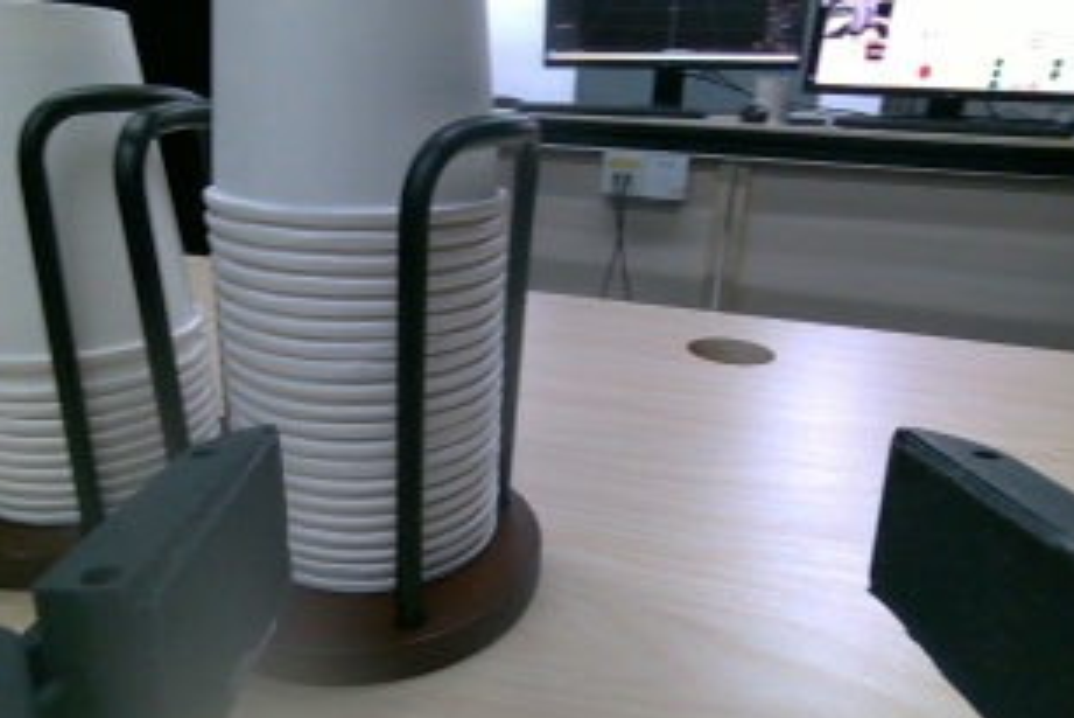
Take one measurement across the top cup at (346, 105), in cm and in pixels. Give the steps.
Real span ≈ 6.1 cm
Edges: (215, 105), (488, 105)
Span in the image = 488 − 215 = 273 px
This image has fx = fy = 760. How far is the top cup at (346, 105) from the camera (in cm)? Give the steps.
Depth = focal length × real span / span in the image = 760 × 6.1 / 273 = 17.0 cm
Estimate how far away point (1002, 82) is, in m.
1.56
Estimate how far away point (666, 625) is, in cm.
21.1
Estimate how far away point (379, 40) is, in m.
0.15
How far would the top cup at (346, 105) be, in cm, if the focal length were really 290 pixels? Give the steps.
Depth = focal length × real span / span in the image = 290 × 6.1 / 273 = 6.5 cm
